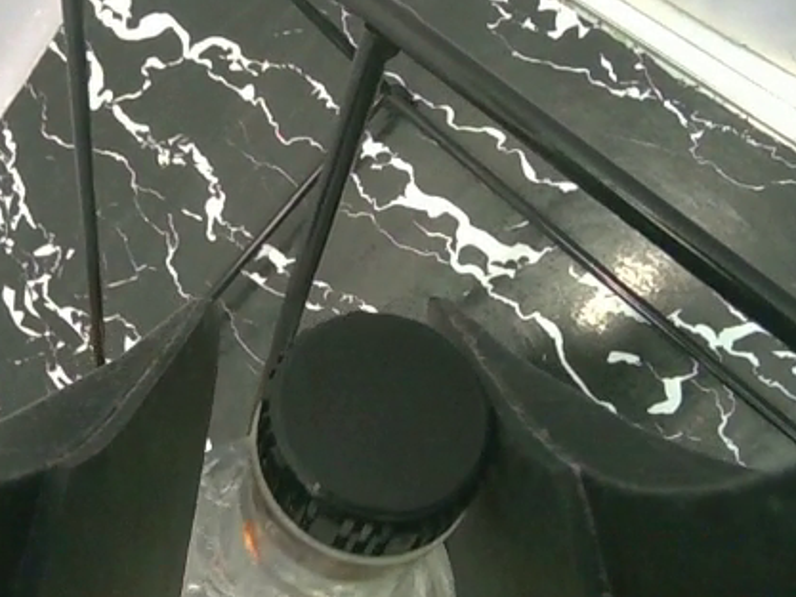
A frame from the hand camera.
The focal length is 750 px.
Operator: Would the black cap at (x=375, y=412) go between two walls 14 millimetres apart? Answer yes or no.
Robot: no
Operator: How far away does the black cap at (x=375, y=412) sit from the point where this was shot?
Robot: roughly 3.9 inches
